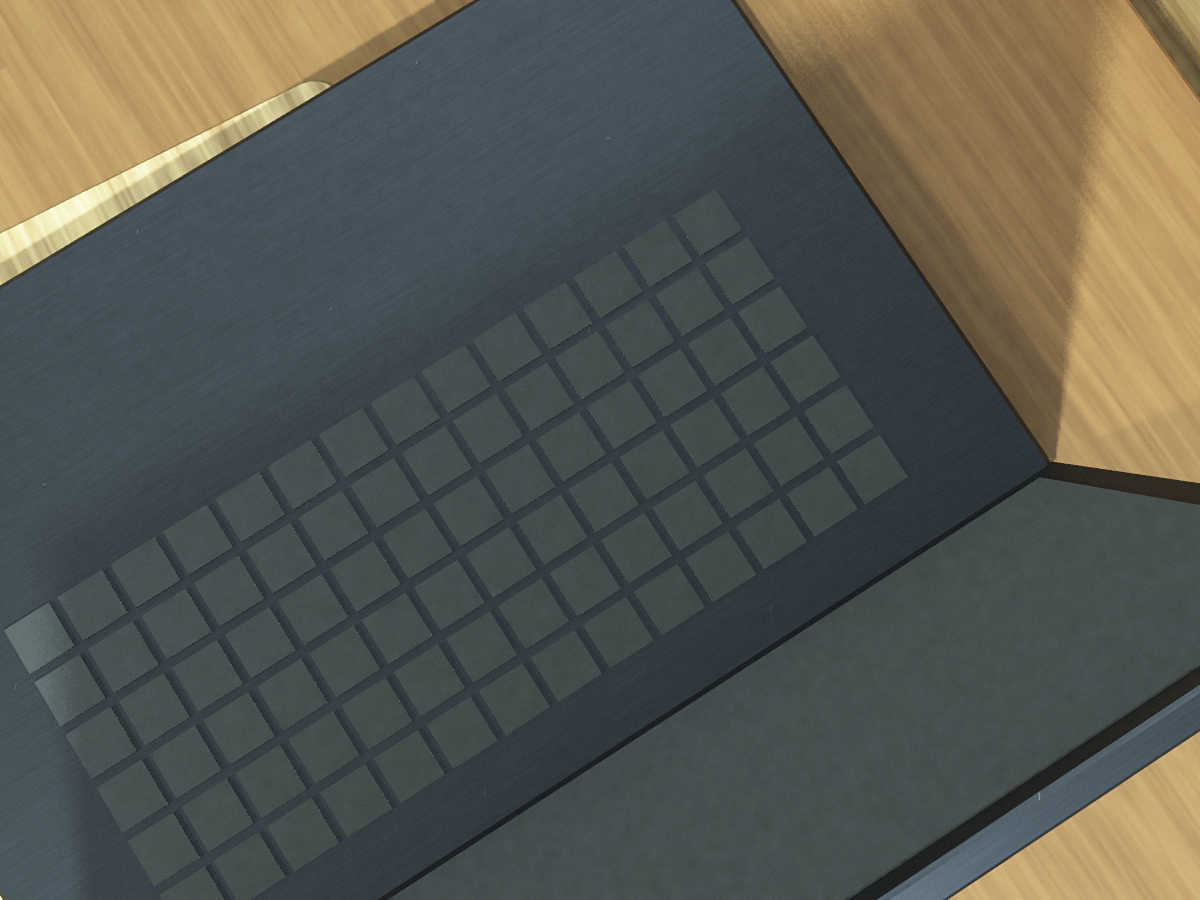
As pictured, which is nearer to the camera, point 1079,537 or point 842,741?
point 842,741

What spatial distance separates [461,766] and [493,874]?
0.057m

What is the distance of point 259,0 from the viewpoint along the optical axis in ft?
2.007

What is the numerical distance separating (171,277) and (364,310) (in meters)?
0.063

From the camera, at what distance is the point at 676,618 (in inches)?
22.30

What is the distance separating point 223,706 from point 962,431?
24.6 cm

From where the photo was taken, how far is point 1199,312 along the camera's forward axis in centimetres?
59.6

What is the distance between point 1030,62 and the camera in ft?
1.997

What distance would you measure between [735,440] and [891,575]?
0.211 feet

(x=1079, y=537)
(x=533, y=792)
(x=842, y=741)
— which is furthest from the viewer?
(x=533, y=792)

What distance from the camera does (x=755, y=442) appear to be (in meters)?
0.575

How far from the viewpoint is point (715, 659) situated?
565mm

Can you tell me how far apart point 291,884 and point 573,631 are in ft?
0.377

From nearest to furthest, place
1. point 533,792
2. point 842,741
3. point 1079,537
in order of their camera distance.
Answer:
point 842,741, point 1079,537, point 533,792

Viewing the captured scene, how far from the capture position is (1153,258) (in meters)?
0.598

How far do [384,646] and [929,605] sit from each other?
0.169 meters

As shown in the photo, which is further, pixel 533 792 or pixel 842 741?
pixel 533 792

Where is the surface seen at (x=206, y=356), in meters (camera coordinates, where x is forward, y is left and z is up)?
(0.580, 0.125, 0.030)

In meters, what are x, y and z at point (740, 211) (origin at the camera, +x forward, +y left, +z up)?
(0.588, -0.045, 0.077)

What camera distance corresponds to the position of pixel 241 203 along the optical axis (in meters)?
0.588

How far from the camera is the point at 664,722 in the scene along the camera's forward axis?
55.2 centimetres

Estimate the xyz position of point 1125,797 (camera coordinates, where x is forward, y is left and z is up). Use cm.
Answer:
(57.2, -16.5, -10.9)
